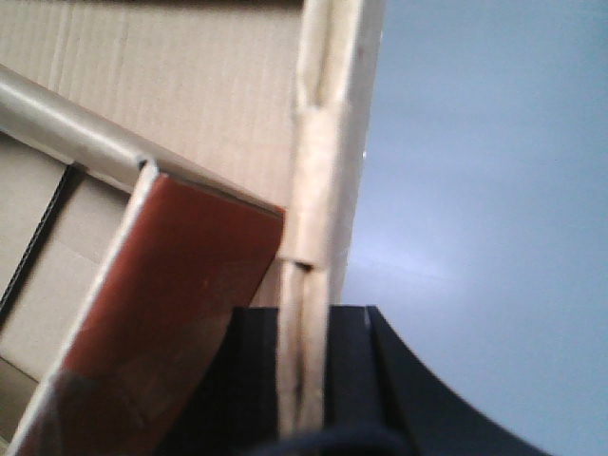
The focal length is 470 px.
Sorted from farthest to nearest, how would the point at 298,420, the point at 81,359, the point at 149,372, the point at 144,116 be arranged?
the point at 144,116, the point at 149,372, the point at 81,359, the point at 298,420

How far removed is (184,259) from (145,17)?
0.207m

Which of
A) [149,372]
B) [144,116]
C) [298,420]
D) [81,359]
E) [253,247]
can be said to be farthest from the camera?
[144,116]

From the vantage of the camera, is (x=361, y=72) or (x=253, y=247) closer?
(x=361, y=72)

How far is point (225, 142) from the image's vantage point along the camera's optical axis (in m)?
0.258

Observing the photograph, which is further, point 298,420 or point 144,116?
point 144,116

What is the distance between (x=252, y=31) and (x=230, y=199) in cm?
15.3

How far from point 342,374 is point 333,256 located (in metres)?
0.027

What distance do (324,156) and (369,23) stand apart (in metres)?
0.052

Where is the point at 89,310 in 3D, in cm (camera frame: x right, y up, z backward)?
(-4.7, -2.2, -10.4)

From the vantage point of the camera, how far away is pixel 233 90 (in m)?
0.262

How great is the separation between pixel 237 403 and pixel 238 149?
7.41 inches

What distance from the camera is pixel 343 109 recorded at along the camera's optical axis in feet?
0.299

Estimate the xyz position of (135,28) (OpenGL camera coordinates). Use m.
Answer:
(-0.100, 0.110, -0.280)

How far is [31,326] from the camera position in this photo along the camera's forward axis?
26.6 centimetres

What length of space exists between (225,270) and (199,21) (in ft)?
0.570

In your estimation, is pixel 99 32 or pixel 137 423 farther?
pixel 99 32

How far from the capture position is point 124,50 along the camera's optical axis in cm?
28.2

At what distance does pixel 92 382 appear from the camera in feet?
0.364

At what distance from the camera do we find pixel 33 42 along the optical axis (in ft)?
0.966

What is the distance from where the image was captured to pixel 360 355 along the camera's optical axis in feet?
0.294

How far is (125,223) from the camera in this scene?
105mm

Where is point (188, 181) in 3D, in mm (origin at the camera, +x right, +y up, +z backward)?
(-29, 8, -117)
